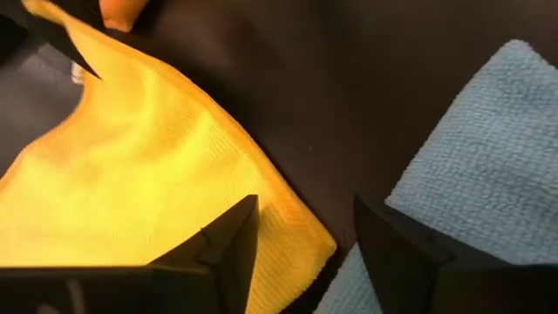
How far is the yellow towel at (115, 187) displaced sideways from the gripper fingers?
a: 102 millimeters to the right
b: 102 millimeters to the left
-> b
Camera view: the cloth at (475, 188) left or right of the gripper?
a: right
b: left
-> a
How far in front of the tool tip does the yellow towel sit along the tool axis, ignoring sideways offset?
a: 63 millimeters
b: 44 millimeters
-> b
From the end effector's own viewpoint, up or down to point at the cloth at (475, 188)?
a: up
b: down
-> a
